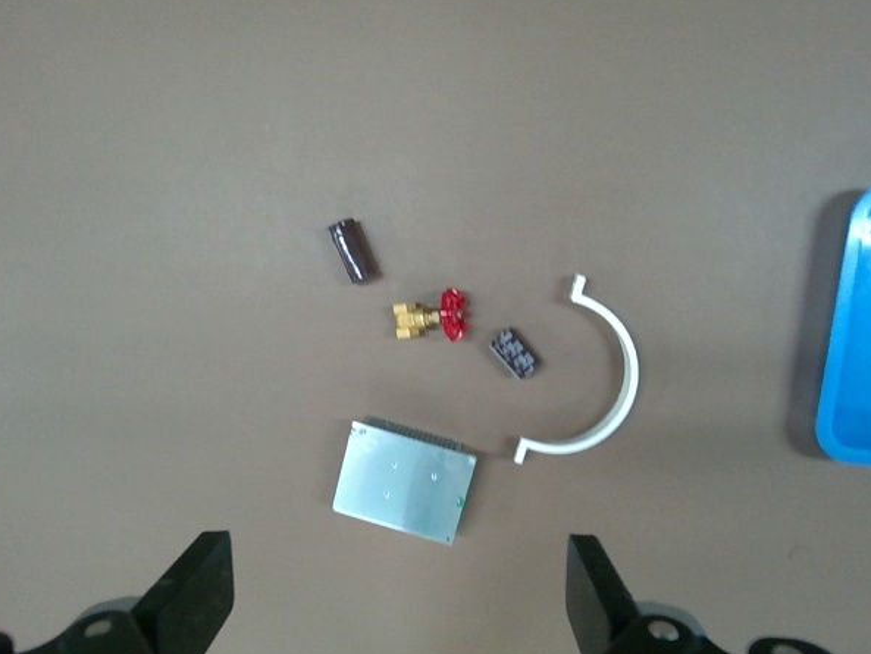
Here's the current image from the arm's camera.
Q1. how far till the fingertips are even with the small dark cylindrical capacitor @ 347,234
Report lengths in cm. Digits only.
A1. 41.3

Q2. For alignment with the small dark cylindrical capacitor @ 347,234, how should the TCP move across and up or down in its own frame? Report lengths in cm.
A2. 7.7 left, 14.1 up

